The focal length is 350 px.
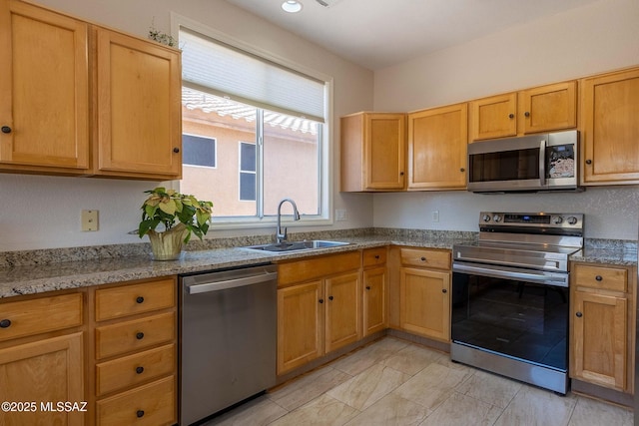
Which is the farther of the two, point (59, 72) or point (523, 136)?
point (523, 136)

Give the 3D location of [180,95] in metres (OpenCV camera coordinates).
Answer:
(-0.80, -0.68, 2.02)

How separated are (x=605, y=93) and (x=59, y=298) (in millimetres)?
3259

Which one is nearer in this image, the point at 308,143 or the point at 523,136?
the point at 523,136

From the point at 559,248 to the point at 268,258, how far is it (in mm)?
2059

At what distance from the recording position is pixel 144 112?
1.87 metres

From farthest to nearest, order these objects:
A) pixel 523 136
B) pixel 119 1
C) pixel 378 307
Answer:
pixel 378 307 > pixel 523 136 > pixel 119 1

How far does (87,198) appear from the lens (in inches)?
77.7

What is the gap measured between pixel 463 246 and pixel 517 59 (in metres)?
1.68

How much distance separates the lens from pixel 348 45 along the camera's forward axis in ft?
10.7

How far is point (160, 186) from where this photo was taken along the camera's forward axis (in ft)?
7.36

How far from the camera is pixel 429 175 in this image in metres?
3.15

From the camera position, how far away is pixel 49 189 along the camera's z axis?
1.85 m

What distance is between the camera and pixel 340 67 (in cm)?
353

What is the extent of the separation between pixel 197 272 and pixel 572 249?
2462 millimetres

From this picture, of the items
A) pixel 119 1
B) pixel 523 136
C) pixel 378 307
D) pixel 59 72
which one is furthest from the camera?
pixel 378 307

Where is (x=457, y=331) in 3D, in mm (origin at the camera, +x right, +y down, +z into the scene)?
(1063, 914, 2697)

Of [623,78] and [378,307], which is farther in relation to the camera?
[378,307]

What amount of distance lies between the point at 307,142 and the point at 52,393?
2571mm

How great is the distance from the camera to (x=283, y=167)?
3.12 metres

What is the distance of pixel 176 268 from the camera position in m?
1.74

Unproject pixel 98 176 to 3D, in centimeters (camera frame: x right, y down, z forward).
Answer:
(-117, -20, 186)

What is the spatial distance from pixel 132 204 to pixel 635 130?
3.16m
